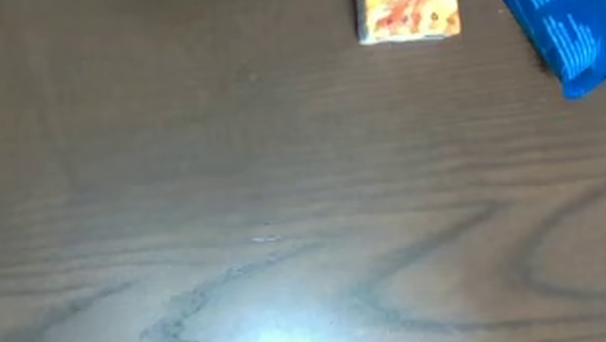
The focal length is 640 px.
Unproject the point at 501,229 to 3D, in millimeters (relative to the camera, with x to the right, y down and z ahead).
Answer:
(120, 35, 385)

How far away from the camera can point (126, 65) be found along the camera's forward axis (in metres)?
0.345

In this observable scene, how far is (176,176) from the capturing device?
0.352 metres

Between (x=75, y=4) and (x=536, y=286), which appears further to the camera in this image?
(x=536, y=286)

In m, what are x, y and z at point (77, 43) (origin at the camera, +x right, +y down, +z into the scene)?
(-0.122, -0.069, 0.340)

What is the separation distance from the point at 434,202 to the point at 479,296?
0.064 meters

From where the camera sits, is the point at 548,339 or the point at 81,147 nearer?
the point at 81,147

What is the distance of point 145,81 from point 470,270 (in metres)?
0.219

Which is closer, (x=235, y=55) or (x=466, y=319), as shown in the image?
(x=235, y=55)

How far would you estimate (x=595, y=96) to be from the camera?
39.1cm

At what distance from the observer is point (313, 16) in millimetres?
360

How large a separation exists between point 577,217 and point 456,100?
10.7cm

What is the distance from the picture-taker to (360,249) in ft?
1.219

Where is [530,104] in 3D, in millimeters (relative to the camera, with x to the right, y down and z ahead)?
(138, -40, 384)

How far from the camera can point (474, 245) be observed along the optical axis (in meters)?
0.383

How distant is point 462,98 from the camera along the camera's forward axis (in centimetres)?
37.7

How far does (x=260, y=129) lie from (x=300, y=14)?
0.069 metres

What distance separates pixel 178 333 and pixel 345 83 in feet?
0.557

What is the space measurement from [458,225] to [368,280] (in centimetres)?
6.3

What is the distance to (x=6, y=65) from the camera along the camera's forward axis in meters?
0.335

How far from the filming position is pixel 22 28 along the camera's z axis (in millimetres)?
335
